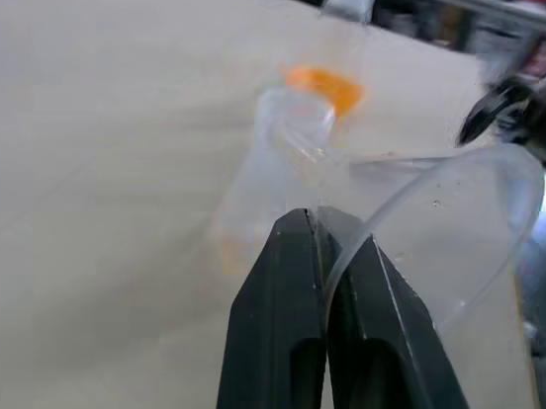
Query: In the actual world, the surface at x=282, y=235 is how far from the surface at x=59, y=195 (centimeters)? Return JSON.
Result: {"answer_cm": 27}
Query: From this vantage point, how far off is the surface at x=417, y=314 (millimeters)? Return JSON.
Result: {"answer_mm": 62}
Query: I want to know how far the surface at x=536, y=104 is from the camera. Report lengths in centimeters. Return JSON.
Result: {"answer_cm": 28}
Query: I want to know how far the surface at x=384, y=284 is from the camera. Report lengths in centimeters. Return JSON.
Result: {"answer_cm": 6}
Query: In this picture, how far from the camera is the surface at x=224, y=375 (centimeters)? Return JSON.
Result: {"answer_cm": 6}
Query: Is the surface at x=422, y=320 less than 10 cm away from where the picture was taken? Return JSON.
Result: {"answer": true}
